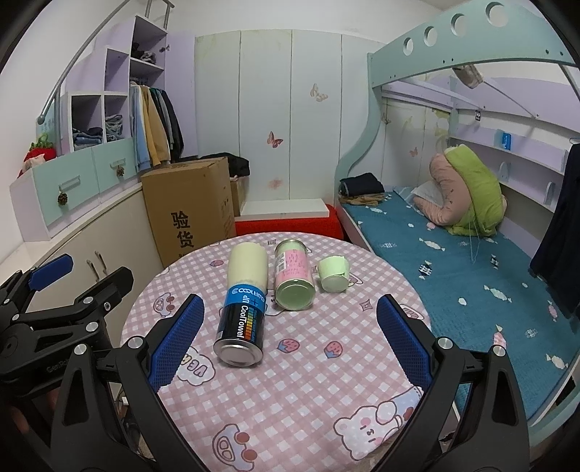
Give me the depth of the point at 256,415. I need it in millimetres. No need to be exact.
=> About 199 millimetres.
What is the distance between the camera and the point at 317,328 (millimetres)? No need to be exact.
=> 328 millimetres from the camera.
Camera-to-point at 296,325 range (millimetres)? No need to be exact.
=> That's 337 millimetres.
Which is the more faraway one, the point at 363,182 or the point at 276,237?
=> That's the point at 363,182.
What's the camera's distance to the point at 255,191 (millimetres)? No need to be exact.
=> Its depth is about 1794 millimetres.
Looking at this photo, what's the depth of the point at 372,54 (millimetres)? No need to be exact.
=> Estimated at 1198 millimetres.
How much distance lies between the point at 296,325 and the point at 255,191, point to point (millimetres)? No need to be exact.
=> Looks like 1569 millimetres.
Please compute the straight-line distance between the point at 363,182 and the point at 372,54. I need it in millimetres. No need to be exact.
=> approx 1056 millimetres
